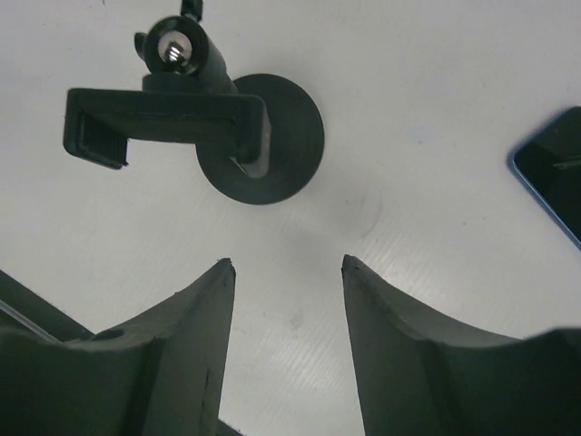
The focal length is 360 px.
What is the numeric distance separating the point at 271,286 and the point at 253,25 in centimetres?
23.2

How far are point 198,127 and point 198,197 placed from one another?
191 millimetres

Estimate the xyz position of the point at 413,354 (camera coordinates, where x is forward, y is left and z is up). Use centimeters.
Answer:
(6.2, -2.1, -2.3)

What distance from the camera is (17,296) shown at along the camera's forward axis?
340 millimetres

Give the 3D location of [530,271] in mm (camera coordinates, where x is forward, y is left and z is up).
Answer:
(290, -197, -40)

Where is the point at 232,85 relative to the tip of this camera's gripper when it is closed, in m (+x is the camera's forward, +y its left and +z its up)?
(0.026, 0.028, 0.086)

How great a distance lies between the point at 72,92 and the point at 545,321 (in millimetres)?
354

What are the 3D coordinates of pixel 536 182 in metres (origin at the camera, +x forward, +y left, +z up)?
(0.283, -0.197, 0.033)

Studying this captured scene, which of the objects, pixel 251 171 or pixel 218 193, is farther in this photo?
pixel 218 193

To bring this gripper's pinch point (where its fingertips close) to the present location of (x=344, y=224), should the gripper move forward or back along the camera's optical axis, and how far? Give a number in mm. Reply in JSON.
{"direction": "forward", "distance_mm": 156}

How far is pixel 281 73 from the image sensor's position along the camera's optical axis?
0.310 meters

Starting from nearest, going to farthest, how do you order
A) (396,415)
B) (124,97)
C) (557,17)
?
(396,415), (124,97), (557,17)

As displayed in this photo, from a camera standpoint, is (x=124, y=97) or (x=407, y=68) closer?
(x=124, y=97)

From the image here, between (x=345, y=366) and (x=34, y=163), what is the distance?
1.136ft

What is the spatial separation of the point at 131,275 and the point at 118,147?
0.210 meters

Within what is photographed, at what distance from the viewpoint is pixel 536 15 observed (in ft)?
0.949

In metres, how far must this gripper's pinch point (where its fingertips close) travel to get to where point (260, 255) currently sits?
0.166

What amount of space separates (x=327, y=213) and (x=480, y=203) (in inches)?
5.04

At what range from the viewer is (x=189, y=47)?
0.138 m

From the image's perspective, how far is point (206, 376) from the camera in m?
0.097

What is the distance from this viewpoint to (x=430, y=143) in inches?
11.73

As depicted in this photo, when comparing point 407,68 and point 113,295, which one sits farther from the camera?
point 113,295

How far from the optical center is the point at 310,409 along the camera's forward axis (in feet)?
1.012

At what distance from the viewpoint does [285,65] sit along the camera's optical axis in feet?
1.018

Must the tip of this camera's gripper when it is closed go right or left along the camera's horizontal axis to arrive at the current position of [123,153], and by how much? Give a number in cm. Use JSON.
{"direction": "left", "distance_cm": 7.0}

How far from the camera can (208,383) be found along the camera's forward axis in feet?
0.325

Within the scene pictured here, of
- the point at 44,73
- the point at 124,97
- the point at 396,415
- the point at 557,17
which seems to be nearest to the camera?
the point at 396,415
